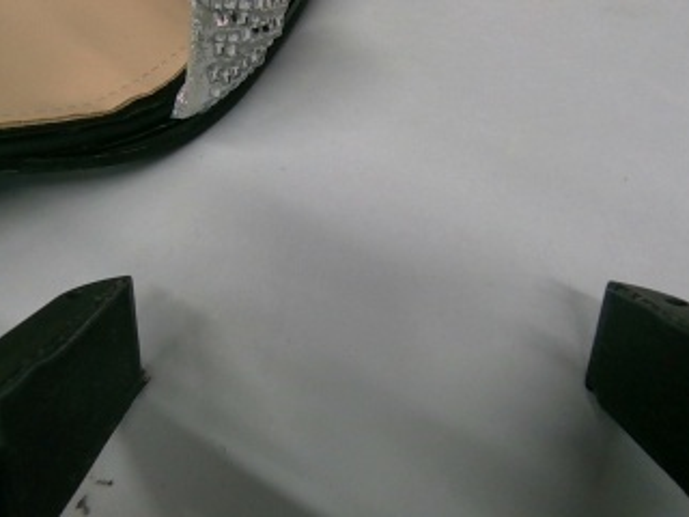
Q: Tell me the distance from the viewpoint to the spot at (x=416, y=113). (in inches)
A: Looks like 5.3 inches.
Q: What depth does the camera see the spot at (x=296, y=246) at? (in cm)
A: Roughly 11.6 centimeters from the viewpoint.
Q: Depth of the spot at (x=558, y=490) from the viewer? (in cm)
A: It's about 9.6 centimeters away.
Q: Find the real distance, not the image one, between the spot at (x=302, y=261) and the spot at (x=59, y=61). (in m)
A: Best guess: 0.078 meters.
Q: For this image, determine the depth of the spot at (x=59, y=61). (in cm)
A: It's 11.0 centimeters away.
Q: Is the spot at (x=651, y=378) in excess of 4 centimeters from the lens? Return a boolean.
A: True
